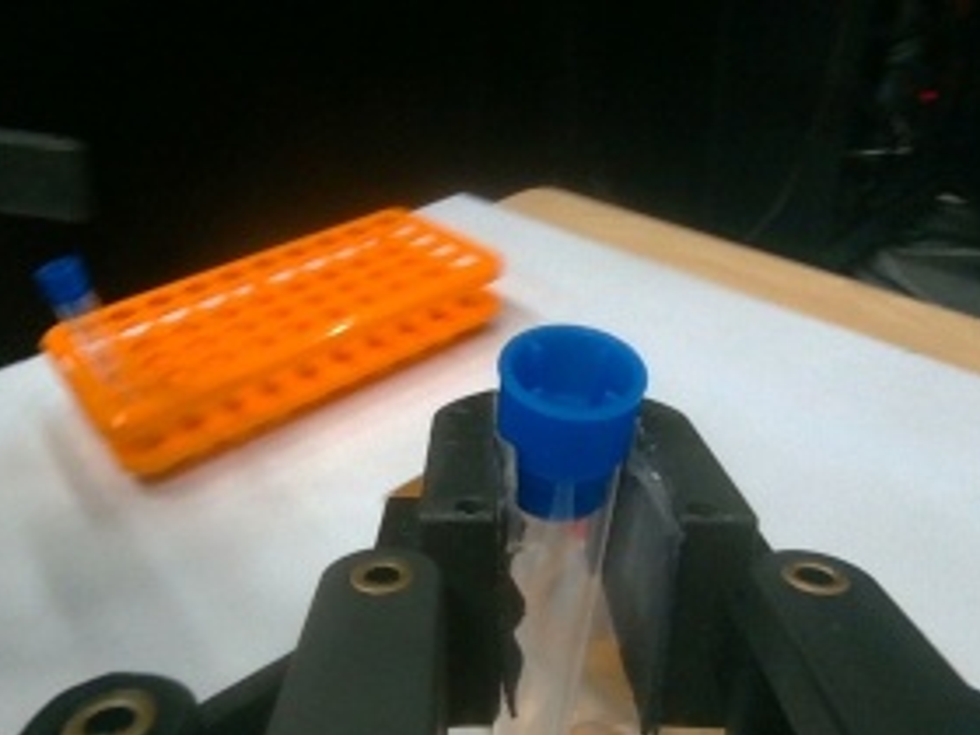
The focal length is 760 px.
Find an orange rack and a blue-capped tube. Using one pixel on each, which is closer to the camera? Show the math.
Orange rack: pixel (194, 362), depth ≈ 38.5 cm
Blue-capped tube: pixel (575, 376), depth ≈ 7.6 cm
Compare the depths: 7.6 < 38.5
Closer to the camera: blue-capped tube
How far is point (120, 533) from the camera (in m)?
0.357
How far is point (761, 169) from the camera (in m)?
1.514
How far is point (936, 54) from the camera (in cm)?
178.7
